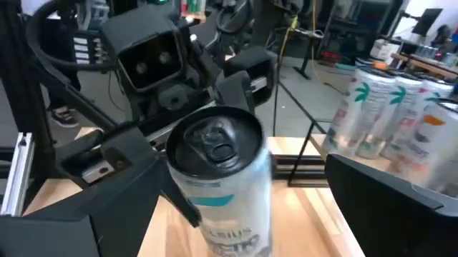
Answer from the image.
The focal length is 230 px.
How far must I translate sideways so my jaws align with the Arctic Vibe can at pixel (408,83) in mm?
Right: 265 millimeters
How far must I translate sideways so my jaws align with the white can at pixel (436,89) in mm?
Right: 319 millimeters
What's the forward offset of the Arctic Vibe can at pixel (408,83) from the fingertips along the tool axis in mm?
257 millimeters
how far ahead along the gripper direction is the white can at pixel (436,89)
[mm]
265 millimeters
